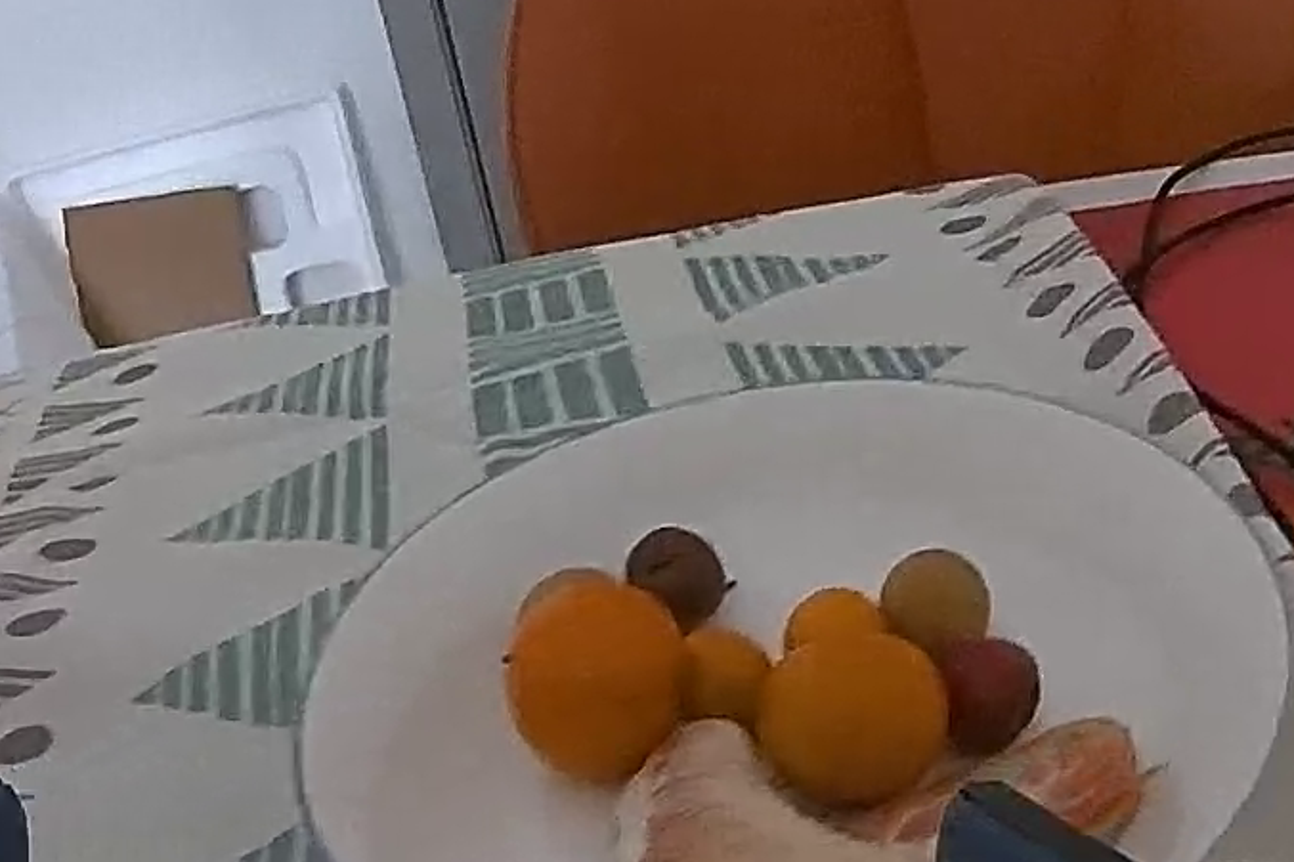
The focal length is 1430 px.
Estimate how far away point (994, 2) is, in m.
0.770
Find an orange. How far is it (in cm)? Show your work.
Pixel: (851, 723)
Edge pixels: (845, 635), (856, 805)
Span in the image = sqrt((856 - 845)**2 + (805 - 635)**2) = 170 px
Real span ~ 3.4 cm
Distance from the camera = focal length * real span / span in the image = 1430 * 3.4 / 170 = 28.6 cm
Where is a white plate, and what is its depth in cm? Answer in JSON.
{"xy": [1149, 612], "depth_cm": 28.4}
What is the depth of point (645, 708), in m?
0.294
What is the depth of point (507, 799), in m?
0.304
